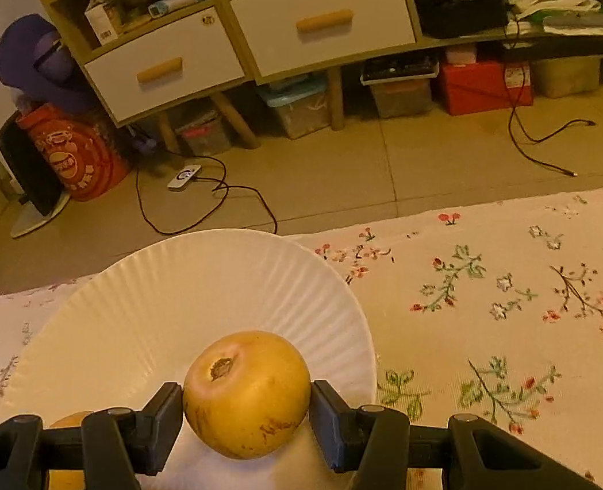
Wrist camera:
Compared with the white ribbed plate at (202,280), is the yellow fruit at (249,386) closer to the camera?
yep
Compared with the spot at pixel (266,173), is the floral cloth at (534,304) closer to the camera?
yep
Compared with the spot at pixel (378,252), is the spot at pixel (208,183) closer to the camera?
nope
